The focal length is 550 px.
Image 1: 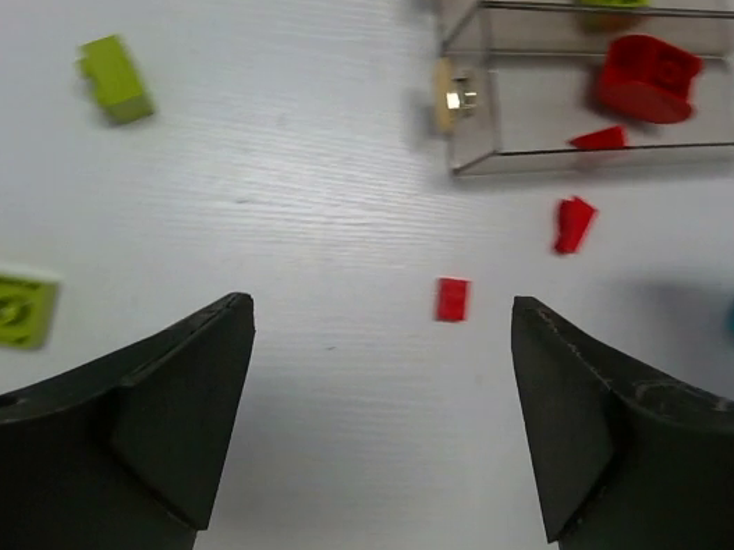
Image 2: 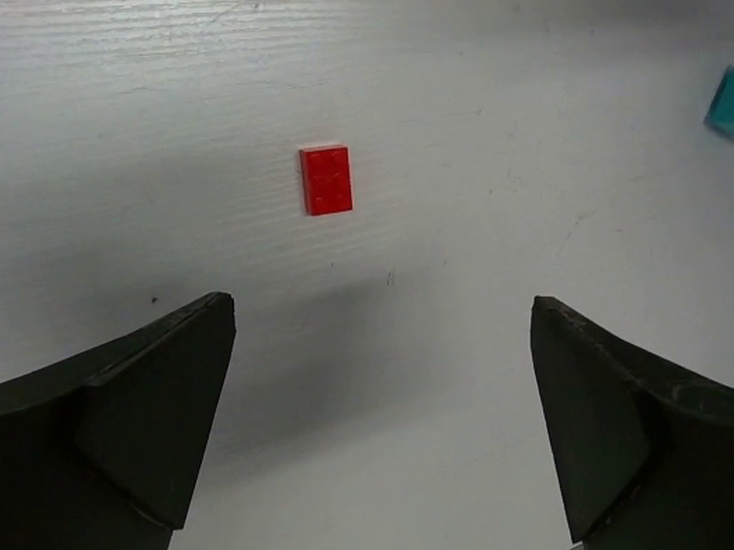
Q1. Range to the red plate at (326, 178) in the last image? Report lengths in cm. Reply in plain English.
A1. Around 20.0 centimeters.

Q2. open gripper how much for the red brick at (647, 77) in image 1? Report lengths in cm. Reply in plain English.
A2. Roughly 5.6 centimeters.

